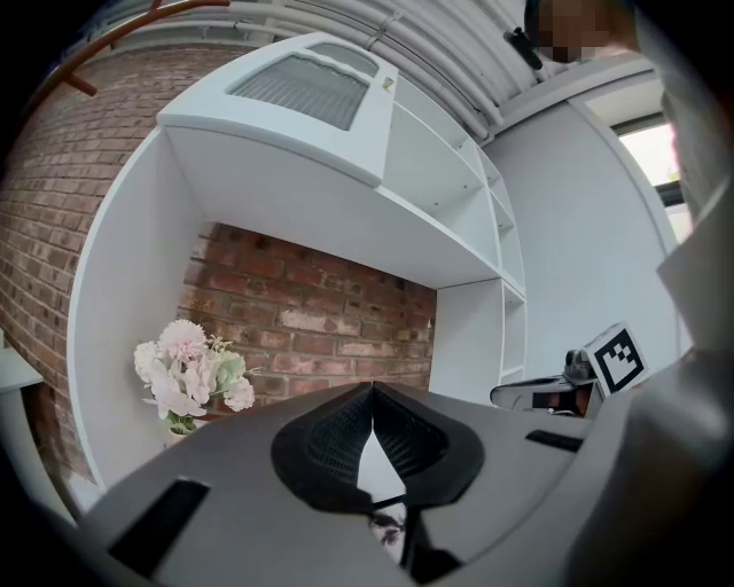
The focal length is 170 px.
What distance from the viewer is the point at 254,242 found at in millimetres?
393

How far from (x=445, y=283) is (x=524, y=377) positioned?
474mm

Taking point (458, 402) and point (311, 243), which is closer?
point (458, 402)

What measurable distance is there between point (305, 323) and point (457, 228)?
0.57m

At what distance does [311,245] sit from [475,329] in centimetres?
49.1

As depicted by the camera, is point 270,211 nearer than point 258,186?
No

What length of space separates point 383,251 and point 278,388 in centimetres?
42.8

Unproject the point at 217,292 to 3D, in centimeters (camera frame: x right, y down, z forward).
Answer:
(-36.6, -0.5, 33.8)

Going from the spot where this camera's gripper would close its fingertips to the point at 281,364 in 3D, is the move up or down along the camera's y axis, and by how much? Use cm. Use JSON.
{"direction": "down", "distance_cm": 12.3}

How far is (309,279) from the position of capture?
0.46m

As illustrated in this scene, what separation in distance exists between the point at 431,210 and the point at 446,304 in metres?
0.38

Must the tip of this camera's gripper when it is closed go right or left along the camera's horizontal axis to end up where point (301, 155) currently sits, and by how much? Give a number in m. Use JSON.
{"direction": "left", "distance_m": 0.087}

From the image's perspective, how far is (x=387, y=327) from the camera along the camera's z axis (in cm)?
57.6

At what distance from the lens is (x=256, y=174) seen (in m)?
0.18

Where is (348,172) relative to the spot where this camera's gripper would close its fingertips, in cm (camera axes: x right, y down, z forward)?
(-3.5, -20.2, 7.5)

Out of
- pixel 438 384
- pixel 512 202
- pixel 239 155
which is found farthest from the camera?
pixel 512 202

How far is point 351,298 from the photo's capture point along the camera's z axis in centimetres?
52.0

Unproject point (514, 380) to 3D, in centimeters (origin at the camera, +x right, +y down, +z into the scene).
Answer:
(53.6, 31.7, 49.8)

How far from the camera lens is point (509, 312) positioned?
576 millimetres

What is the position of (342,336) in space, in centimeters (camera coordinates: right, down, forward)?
(-8.0, 12.1, 49.2)

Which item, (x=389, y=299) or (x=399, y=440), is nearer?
(x=399, y=440)

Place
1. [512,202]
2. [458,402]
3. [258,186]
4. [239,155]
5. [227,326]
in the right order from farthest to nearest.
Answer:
1. [512,202]
2. [227,326]
3. [258,186]
4. [239,155]
5. [458,402]

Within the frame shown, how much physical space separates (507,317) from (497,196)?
59.3 cm

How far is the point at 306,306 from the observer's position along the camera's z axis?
45.0 cm

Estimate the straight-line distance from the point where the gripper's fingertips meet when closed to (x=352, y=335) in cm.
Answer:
40.8

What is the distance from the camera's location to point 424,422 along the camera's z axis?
62 mm

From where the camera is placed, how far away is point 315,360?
1.458 feet
